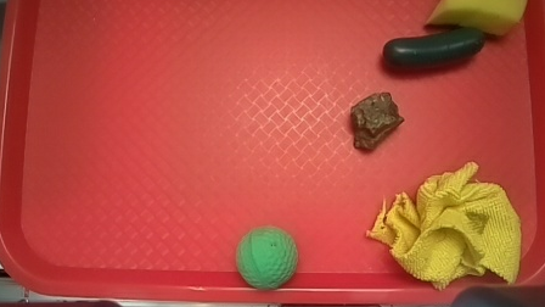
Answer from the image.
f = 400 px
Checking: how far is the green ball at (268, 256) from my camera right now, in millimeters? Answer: 253 mm
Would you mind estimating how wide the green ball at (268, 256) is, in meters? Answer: 0.039 m
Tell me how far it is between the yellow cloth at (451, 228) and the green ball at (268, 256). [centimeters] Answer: 11.9 cm
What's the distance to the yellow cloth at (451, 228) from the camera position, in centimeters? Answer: 25.4 cm
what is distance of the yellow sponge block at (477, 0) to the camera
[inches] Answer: 10.5 in
